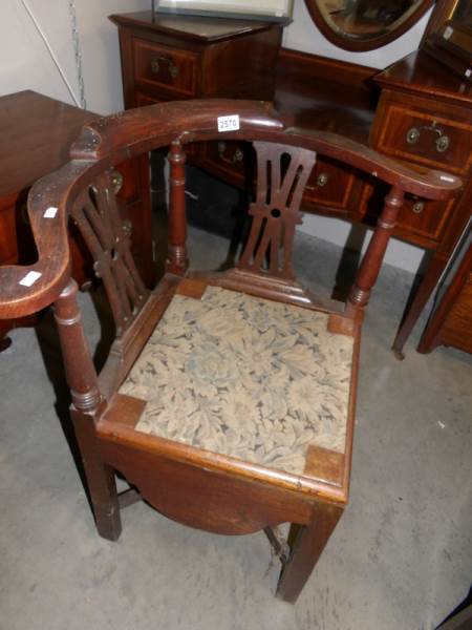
What's the straight distance from the turned baluster leg at (86, 413) over to the floral tapestry seat cover at (244, 379)? (Unit: centimeters) Round it. Digits only.
Answer:
34
What's the distance to the carved back splat at (110, 250) from the camera position? (Unit: centimeters) Round it. Digits only.
Answer:
139
Tell me how far into the scene the surface at (191, 287) sits, measured from the camera. (Unit: centimeters) Round it. Digits only.
Answer:
165
Judge whether the floral tapestry seat cover lies more than 60 cm away from the camera. (yes/no)
Answer:
Yes.
